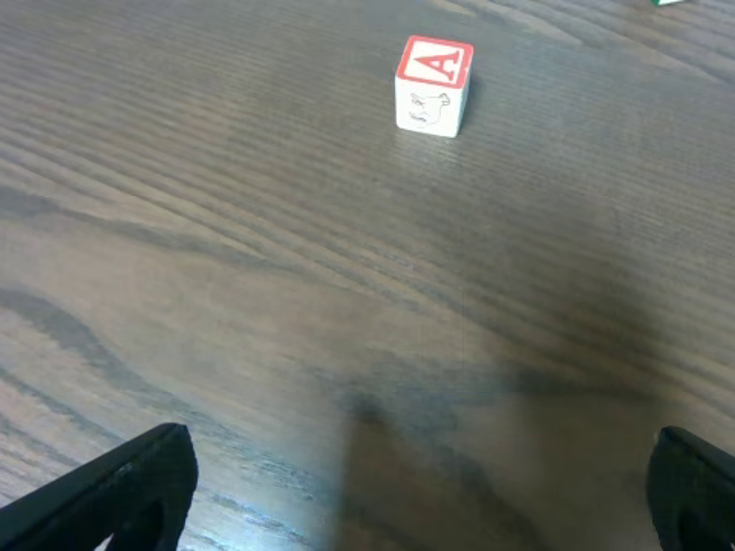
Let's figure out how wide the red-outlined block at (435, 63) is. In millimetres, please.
30
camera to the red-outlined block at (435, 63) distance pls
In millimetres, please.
220
